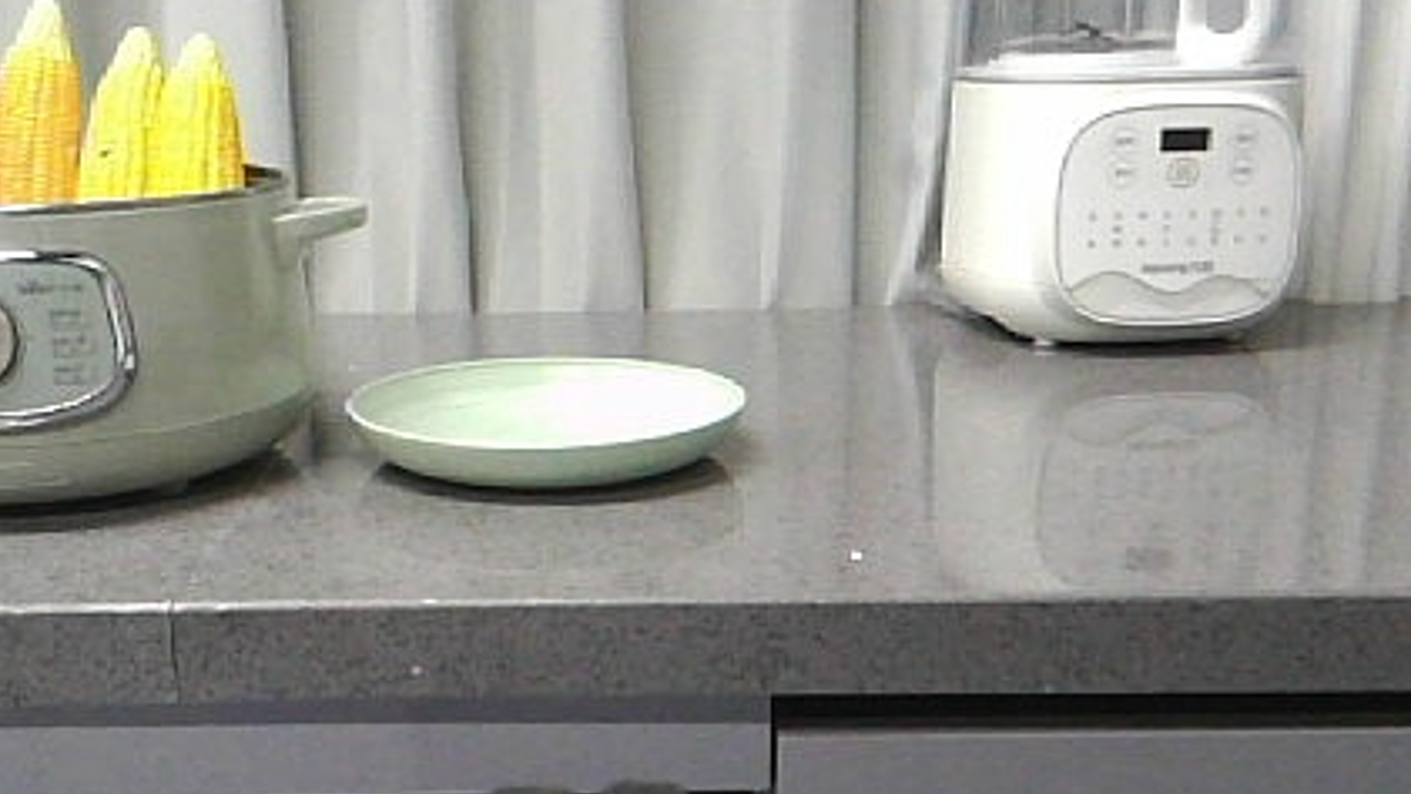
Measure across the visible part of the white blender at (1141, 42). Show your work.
Physical size ≈ 21.2 cm
Edge pixels: (962, 40), (1291, 45)
Apparent size = √((1291 - 962)² + (45 - 40)²) = 329 px
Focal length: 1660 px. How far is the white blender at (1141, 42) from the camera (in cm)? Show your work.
Distance from the camera = focal length · physical size / apparent size = 1660 · 21.2 / 329 = 107.0 cm
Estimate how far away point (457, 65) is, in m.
1.185
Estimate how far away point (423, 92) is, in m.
1.175
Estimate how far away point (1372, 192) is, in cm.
119.8
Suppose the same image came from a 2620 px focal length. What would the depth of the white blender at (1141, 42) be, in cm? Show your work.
Distance from the camera = focal length · physical size / apparent size = 2620 · 21.2 / 329 = 168.8 cm
